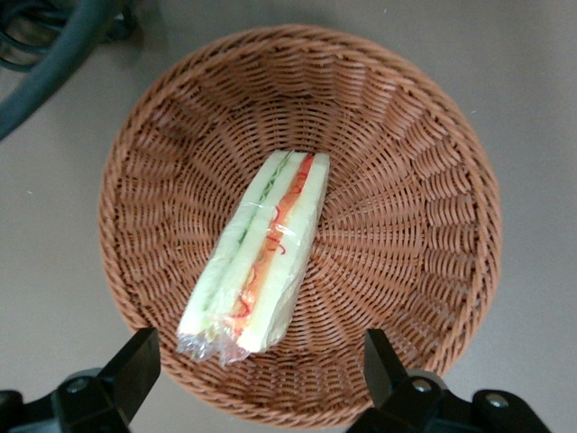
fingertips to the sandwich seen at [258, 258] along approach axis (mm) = 52
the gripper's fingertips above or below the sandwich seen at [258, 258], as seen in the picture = below
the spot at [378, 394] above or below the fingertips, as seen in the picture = below
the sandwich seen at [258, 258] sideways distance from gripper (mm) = left: 7
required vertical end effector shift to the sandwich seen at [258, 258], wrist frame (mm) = up: 22
